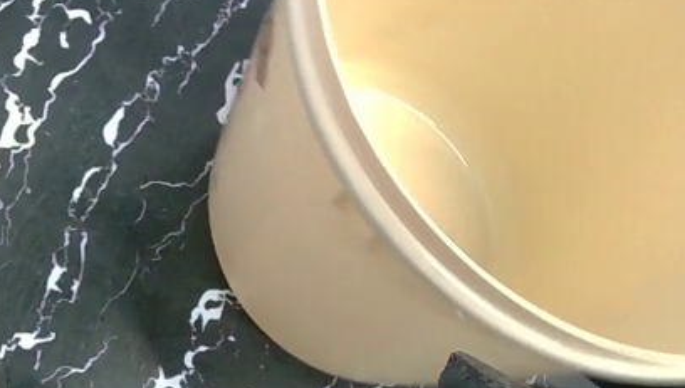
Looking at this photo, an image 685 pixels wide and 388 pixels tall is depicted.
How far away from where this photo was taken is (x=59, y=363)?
0.383m

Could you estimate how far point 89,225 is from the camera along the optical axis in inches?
16.30

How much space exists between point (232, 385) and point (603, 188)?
225 mm

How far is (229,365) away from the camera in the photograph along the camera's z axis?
1.368ft

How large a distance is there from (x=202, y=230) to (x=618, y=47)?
0.240 m

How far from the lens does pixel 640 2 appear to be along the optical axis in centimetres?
35.9

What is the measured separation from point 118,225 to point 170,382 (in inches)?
3.85

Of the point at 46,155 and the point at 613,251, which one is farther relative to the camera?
the point at 46,155

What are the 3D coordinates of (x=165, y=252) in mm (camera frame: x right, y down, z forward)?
(-106, 35, 425)

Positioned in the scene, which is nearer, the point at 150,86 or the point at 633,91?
the point at 633,91

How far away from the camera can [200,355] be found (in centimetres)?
41.3

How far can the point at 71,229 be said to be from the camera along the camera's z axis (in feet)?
1.344

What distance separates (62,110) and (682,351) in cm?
34.8

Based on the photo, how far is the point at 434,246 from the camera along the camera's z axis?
0.204 meters

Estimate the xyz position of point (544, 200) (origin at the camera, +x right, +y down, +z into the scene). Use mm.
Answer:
(108, 5, 419)

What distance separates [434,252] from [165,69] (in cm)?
30.8

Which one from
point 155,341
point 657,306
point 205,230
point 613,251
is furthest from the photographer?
point 205,230

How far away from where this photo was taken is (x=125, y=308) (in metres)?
0.406

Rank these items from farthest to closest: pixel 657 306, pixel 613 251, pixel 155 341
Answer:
pixel 155 341, pixel 613 251, pixel 657 306

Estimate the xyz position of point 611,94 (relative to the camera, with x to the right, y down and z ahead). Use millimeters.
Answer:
(128, -46, 382)

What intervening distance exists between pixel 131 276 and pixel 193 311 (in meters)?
0.042

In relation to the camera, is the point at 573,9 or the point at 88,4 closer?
the point at 573,9

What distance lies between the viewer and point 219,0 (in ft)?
1.616
